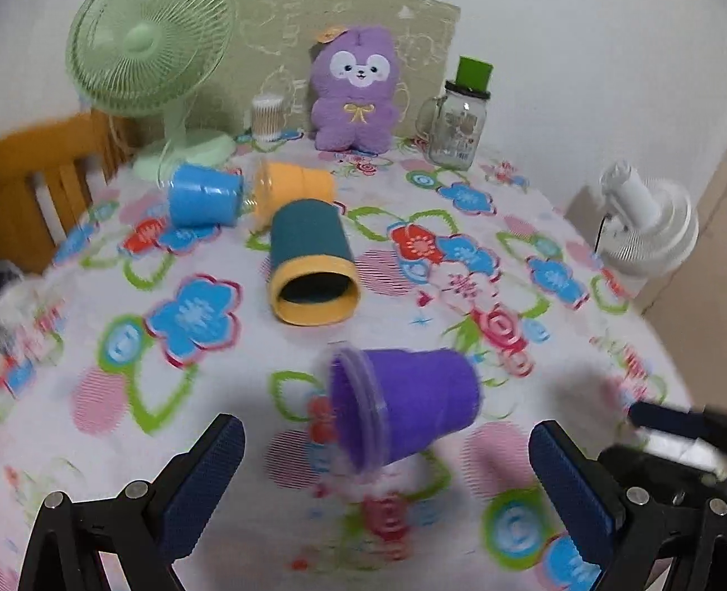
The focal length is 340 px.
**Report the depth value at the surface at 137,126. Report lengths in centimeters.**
48.0 centimeters

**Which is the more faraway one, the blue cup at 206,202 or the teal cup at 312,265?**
The blue cup

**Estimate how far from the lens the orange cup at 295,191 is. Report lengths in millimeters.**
313 millimeters

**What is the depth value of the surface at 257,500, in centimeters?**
16.7 centimeters

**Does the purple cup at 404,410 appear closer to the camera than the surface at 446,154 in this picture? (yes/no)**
Yes

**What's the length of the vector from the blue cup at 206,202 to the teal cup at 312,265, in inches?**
6.5 inches

